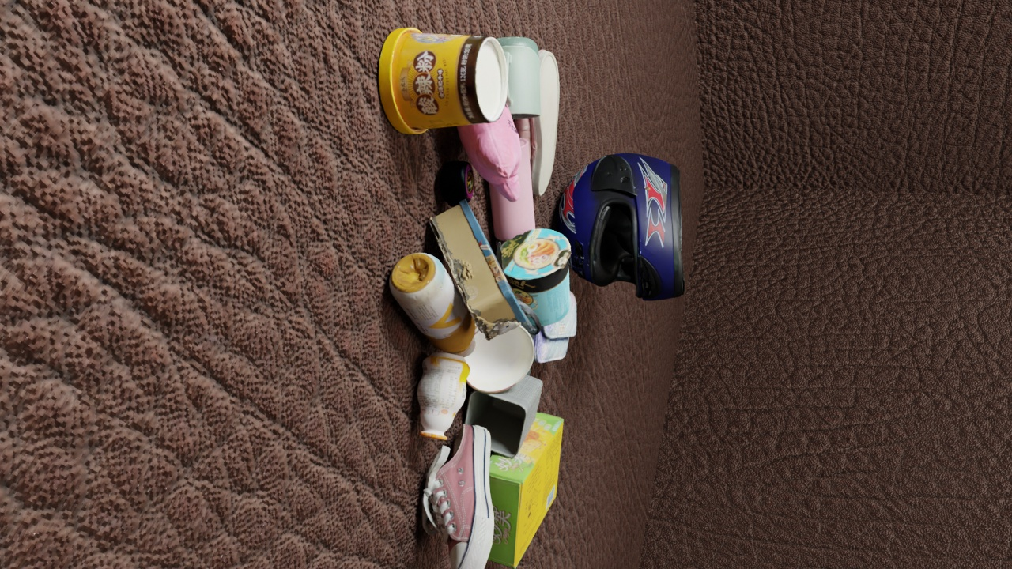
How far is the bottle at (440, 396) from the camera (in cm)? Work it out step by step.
Edge pixels: (450, 353), (431, 438)
Actual span ≈ 11.1 cm
Span in pixels = √((450 − 431)² + (438 − 353)²) = 87 px
Focal length ≈ 730 px
Depth = focal length × actual span / span in pixels = 730 × 11.1 / 87 = 93.1 cm
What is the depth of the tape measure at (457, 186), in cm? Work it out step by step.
Edge pixels: (455, 160), (455, 205)
Actual span ≈ 5.9 cm
Span in pixels = 205 − 160 = 45 px
Depth = focal length × actual span / span in pixels = 730 × 5.9 / 45 = 95.7 cm
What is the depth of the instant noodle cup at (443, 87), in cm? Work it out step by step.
Edge pixels: (378, 80), (508, 80)
Actual span ≈ 14.7 cm
Span in pixels = 508 − 378 = 130 px
Depth = focal length × actual span / span in pixels = 730 × 14.7 / 130 = 82.5 cm
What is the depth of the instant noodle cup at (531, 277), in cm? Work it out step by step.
Edge pixels: (543, 228), (543, 327)
Actual span ≈ 14.9 cm
Span in pixels = 327 − 228 = 99 px
Depth = focal length × actual span / span in pixels = 730 × 14.9 / 99 = 109.9 cm
